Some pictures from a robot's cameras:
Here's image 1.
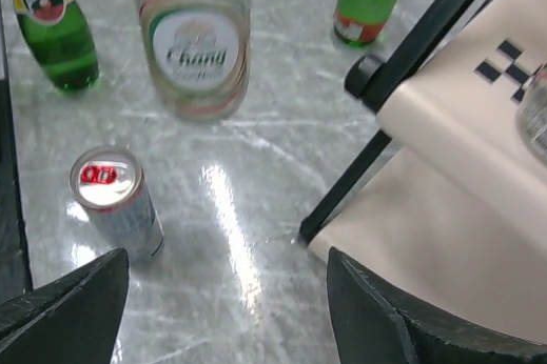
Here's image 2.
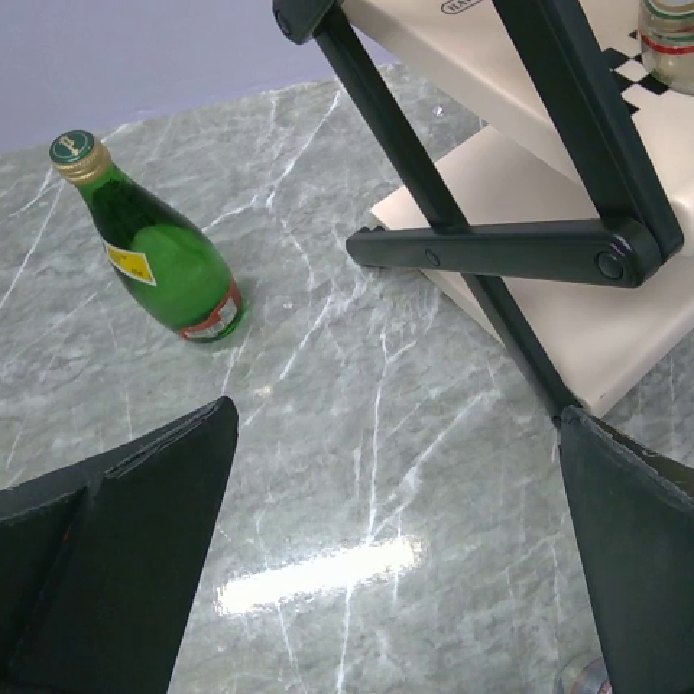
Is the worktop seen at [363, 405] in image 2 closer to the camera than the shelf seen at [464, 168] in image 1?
No
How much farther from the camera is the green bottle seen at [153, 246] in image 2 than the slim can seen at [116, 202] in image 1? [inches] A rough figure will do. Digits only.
3
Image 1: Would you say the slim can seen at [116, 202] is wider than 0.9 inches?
Yes
